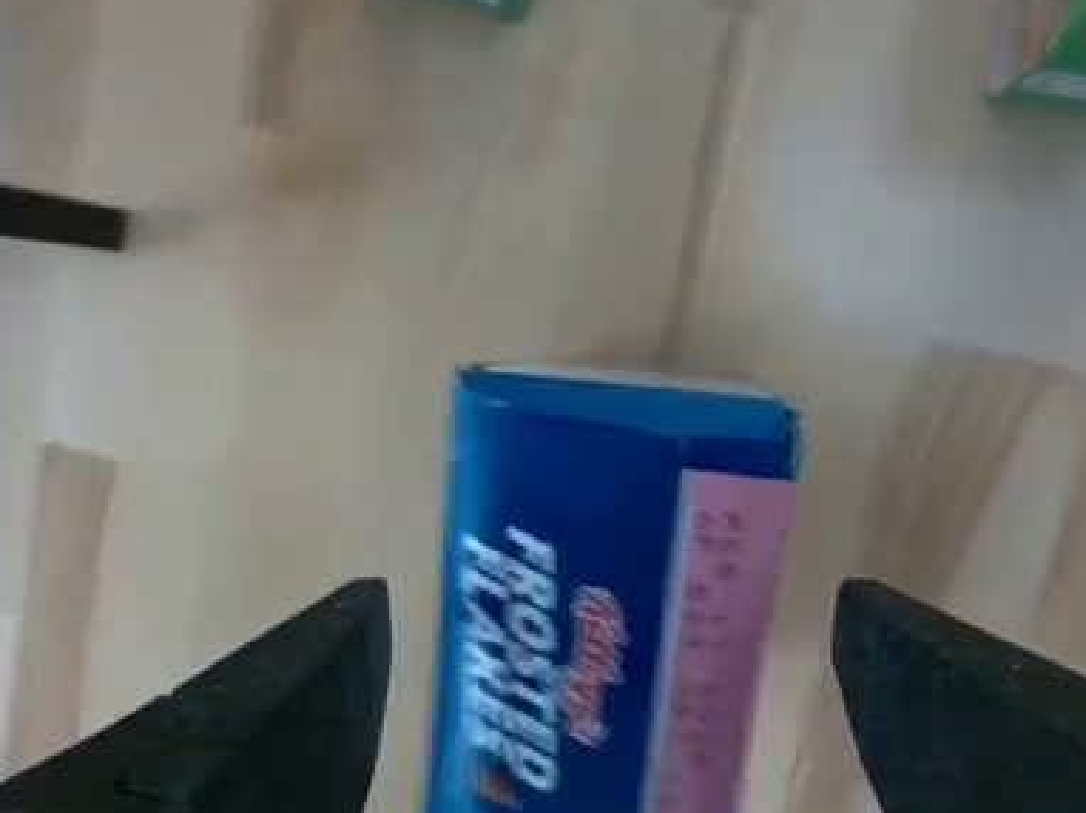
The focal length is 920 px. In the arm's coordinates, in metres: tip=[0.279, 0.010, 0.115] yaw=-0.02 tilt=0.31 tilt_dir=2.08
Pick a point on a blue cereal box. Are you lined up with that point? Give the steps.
Blue cereal box: at (621, 473)
Where the gripper would land: (616, 618)
Offset right in the picture ≈ 0.001 m
Offset up in the picture ≈ 0.017 m
Picture right, in the arm's axes = (cos(yaw), sin(yaw)) = (cos(-0.02), sin(-0.02)) = (1.000, -0.020)
Picture up, in the arm's axes = (-sin(yaw), cos(yaw)) = (0.020, 1.000)
Move = offset right × picture right + offset up × picture up = 0.001 × (1.000, -0.020) + 0.017 × (0.020, 1.000) = (0.001, 0.017) m
Goal = tip + move = (0.279, 0.010) + (0.001, 0.017) = (0.280, 0.027) m
Length of the move = √(0.001² + 0.017²) = 0.017 m
Lined up (within 0.02 m)? 0.017 < 0.02, so yes
